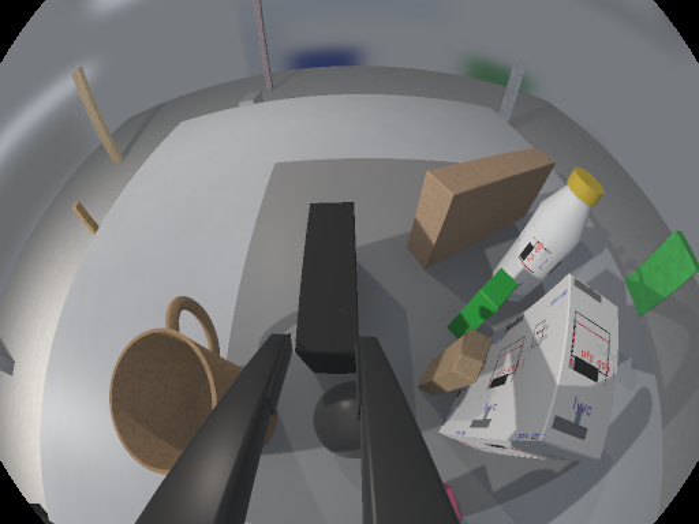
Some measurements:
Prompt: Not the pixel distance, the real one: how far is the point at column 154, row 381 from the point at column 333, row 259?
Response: 16 centimetres.

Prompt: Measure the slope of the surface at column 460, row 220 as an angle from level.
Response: 90°.

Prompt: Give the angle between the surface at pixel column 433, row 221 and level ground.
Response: 90°.

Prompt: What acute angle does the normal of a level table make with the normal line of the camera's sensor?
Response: 34°.

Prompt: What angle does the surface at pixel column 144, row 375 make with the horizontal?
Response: 90°.

